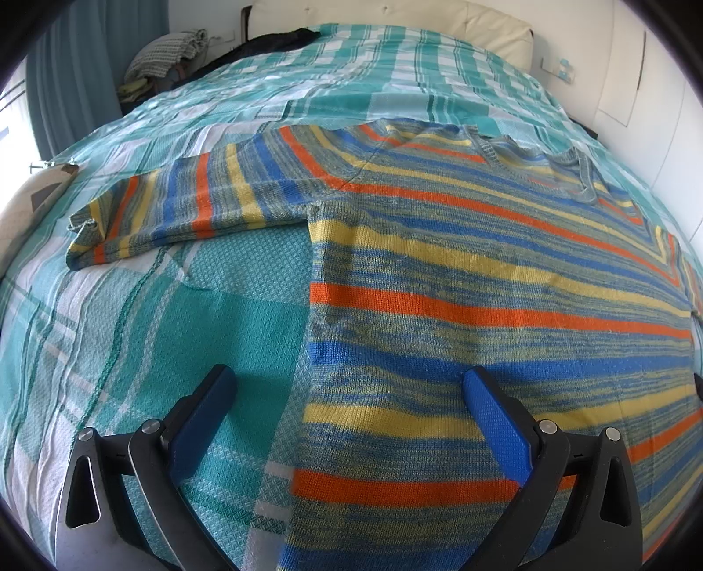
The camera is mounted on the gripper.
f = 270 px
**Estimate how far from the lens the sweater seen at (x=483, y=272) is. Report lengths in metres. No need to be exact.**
0.12 metres.

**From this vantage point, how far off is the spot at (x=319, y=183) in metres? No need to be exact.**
0.15 metres.

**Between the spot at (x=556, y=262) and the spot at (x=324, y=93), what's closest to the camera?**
The spot at (x=556, y=262).

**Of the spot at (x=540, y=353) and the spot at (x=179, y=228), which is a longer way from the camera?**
The spot at (x=179, y=228).

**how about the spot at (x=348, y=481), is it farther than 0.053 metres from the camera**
Yep.

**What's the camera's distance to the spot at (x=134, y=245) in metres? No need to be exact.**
0.12 metres.

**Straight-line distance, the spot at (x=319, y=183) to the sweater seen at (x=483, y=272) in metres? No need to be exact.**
0.11 metres.

